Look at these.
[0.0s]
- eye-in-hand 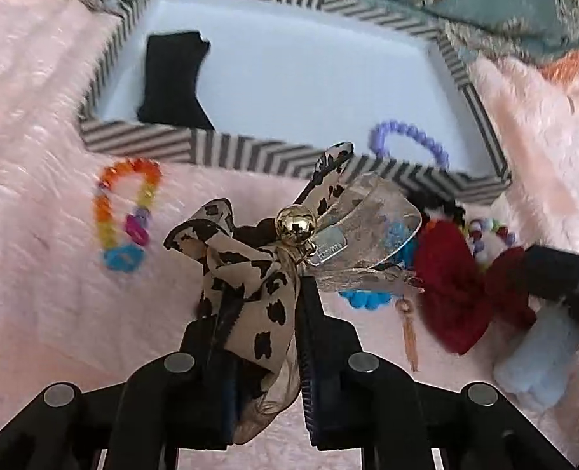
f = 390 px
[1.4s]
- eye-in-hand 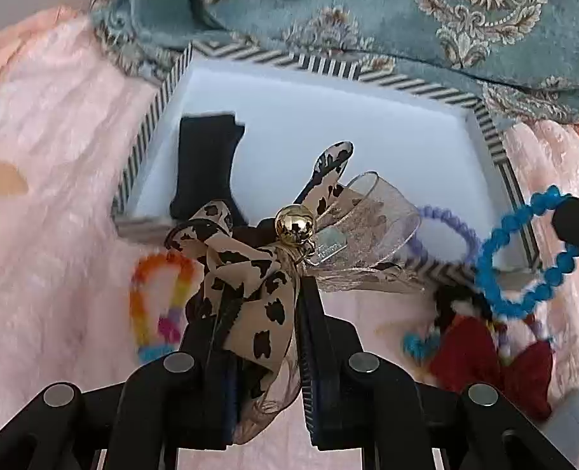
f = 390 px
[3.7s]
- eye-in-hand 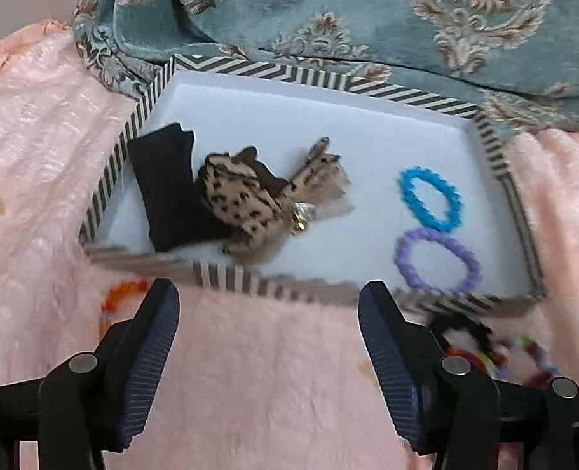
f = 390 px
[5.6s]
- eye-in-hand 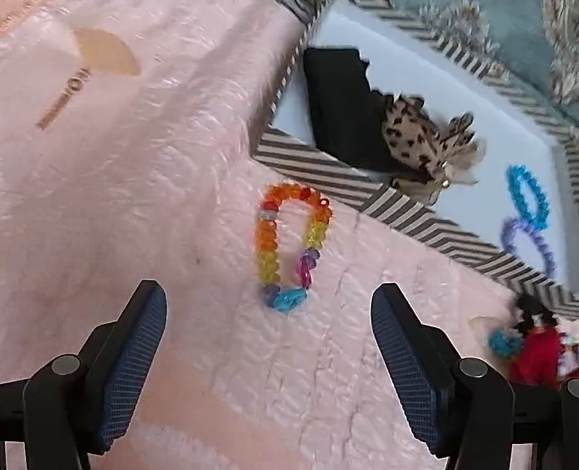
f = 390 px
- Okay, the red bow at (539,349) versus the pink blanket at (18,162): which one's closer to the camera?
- The pink blanket is the nearer one.
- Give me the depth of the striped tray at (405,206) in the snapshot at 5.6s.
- It's roughly 0.237 m from the lens.
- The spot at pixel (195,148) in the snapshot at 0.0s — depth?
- Around 0.245 m.
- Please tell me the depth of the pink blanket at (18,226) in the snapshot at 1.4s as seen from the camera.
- 0.257 m, roughly.
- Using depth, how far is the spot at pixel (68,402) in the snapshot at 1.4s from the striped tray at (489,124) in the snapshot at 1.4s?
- Best guess: 0.426 m.
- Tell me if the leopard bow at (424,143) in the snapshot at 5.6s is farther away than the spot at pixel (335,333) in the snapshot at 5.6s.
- yes
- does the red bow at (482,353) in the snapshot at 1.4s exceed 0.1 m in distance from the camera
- yes
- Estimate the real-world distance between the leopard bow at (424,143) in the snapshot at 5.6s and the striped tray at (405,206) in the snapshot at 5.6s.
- Straight line: 0.055 m.
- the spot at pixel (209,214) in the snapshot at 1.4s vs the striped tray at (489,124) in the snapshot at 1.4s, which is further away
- The striped tray at (489,124) in the snapshot at 1.4s is the more distant one.
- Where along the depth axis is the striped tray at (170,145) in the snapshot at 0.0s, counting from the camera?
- The depth is 0.242 m.
